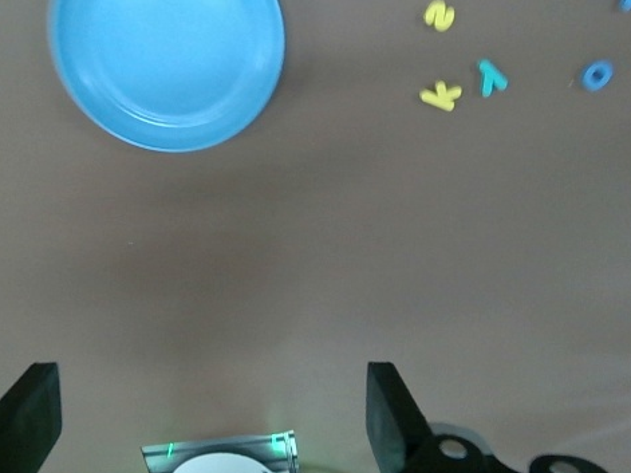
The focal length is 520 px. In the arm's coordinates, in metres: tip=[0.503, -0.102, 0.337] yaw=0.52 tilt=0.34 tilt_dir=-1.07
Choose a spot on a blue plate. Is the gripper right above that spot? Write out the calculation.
Blue plate: at (165, 23)
Where the gripper would land: (236, 93)
Offset right in the picture ≈ -0.061 m
Offset up in the picture ≈ 0.061 m
Picture right, in the arm's axes = (cos(yaw), sin(yaw)) = (cos(0.52), sin(0.52)) = (0.868, 0.497)
Picture up, in the arm's axes = (-sin(yaw), cos(yaw)) = (-0.497, 0.868)
Move = offset right × picture right + offset up × picture up = -0.061 × (0.868, 0.497) + 0.061 × (-0.497, 0.868) = (-0.083, 0.023) m
Goal = tip + move = (0.503, -0.102) + (-0.083, 0.023) = (0.420, -0.079) m
Distance to move = √((-0.083)² + 0.023²) = 0.086 m
Lined up (within 0.02 m)? 0.086 ≥ 0.02, so no
